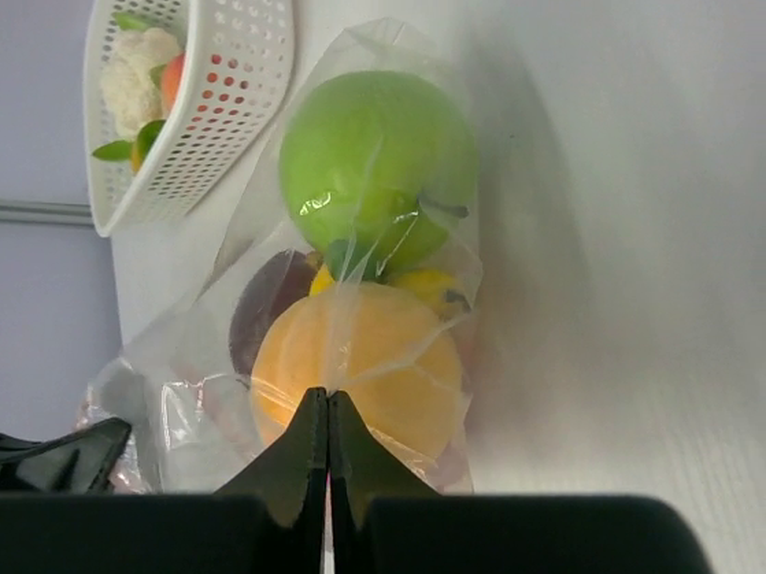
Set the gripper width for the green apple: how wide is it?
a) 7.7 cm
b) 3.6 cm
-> a) 7.7 cm
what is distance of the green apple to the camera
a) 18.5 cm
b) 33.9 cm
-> a) 18.5 cm
